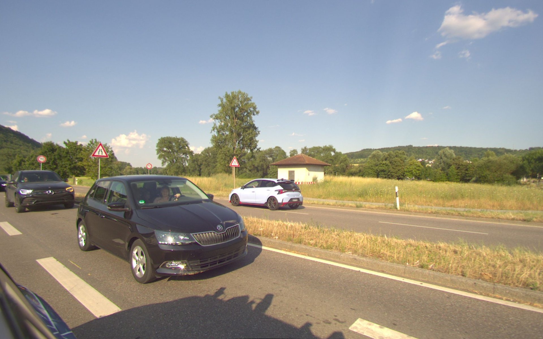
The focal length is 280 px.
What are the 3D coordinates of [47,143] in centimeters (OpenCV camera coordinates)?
(-5983, -662, 7684)

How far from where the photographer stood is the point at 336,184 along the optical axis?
1291 inches

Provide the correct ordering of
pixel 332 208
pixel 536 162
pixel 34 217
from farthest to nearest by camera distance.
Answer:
pixel 536 162 > pixel 332 208 > pixel 34 217

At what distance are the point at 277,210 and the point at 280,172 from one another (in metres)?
27.6

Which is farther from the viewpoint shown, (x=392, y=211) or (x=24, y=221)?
(x=392, y=211)

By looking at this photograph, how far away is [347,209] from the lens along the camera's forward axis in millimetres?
14064

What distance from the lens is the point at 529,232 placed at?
829 cm

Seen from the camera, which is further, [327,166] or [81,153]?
[81,153]

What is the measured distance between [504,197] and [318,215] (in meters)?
15.1

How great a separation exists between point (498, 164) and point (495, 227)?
77829 mm

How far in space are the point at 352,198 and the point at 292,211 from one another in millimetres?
12476

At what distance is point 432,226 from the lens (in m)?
9.03

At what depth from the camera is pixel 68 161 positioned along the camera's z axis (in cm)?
6574

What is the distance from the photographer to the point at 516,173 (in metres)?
69.5

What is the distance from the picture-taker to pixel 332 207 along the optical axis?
1466cm

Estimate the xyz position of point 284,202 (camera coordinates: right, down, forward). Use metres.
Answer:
(0.76, 1.43, 12.26)

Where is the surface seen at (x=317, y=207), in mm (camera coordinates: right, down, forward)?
(2196, 1635, 12292)

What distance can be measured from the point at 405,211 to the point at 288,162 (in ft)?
90.7

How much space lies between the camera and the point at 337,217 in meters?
10.9

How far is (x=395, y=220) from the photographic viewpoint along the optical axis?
10.1 metres

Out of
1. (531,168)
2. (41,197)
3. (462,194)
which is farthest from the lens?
(531,168)

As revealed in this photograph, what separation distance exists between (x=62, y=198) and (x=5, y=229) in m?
4.37

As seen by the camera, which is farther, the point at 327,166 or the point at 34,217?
the point at 327,166
